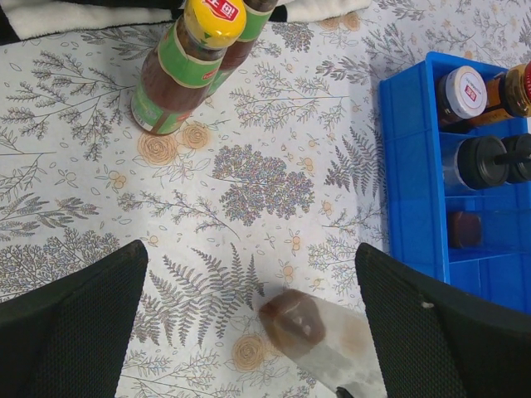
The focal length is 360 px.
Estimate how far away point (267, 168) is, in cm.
40.9
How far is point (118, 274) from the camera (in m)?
0.12
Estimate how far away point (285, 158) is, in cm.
42.1
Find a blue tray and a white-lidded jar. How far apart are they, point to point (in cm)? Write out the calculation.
Blue tray: at (496, 275), depth ≈ 51.9 cm
White-lidded jar: at (461, 93), depth ≈ 41.0 cm
Gap in the image plane ≈ 26.1 cm
Depth gap = 51.9 − 41.0 = 10.9 cm
Straight-line distance = √(gap in the image plane² + depth gap²) = √(26.1² + 10.9²) = 28.3 cm
